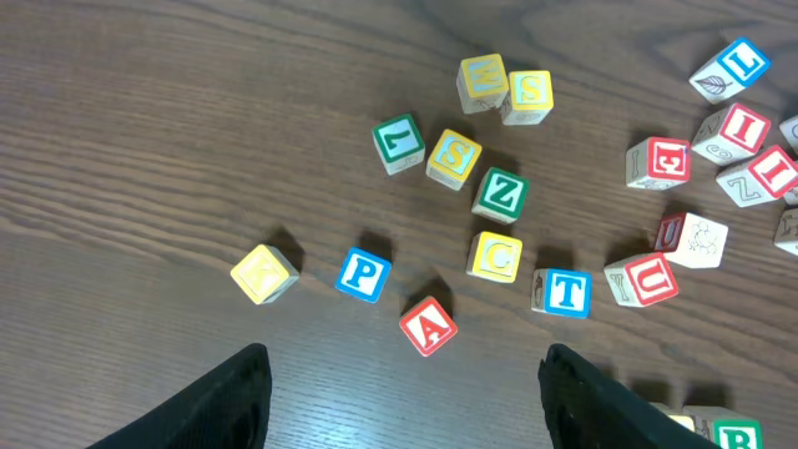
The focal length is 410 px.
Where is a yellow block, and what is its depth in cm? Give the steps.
Location: (483, 69)
Edge pixels: (480, 56), (488, 95)
Size in the image = sqrt((488 - 480)^2 + (95 - 56)^2) = 40 px
Real size: about 3.0 cm
Distance = focal length * real size / size in the image = 410 * 3.0 / 40 = 30.8 cm
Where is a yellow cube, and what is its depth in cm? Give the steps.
Location: (494, 261)
Edge pixels: (470, 251), (518, 263)
Size in the image = sqrt((518 - 470)^2 + (263 - 251)^2) = 49 px
Real size: about 3.4 cm
Distance = focal length * real size / size in the image = 410 * 3.4 / 49 = 28.4 cm
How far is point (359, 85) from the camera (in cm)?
32.8
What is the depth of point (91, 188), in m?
0.316
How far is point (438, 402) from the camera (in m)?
0.293
